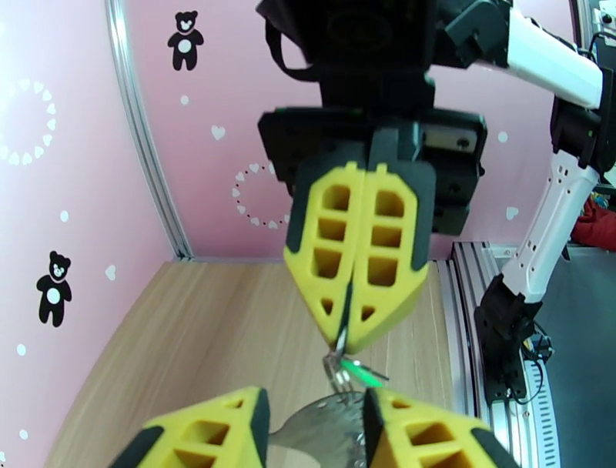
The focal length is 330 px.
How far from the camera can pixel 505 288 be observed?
383 mm

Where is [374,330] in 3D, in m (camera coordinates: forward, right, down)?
(0.104, 0.020, 0.030)

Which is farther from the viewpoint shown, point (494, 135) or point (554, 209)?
point (494, 135)

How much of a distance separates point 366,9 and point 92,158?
73.2 centimetres

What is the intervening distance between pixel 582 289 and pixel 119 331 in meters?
1.040

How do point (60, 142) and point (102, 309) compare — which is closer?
point (60, 142)

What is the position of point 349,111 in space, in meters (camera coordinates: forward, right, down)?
(0.127, 0.014, -0.054)

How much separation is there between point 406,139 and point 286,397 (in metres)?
0.447

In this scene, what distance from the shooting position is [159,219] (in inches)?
31.77

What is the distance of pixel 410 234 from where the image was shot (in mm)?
106

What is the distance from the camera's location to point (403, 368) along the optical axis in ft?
1.532

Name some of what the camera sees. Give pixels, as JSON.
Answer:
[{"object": "green key", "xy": [361, 375]}]

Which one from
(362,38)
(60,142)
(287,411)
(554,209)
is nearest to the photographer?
(362,38)

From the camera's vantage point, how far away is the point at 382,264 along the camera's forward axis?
108 mm

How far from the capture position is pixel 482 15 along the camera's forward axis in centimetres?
13.2

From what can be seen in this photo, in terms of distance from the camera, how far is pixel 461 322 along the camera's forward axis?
524 mm

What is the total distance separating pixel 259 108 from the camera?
2.075 ft

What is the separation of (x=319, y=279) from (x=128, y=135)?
2.595 ft
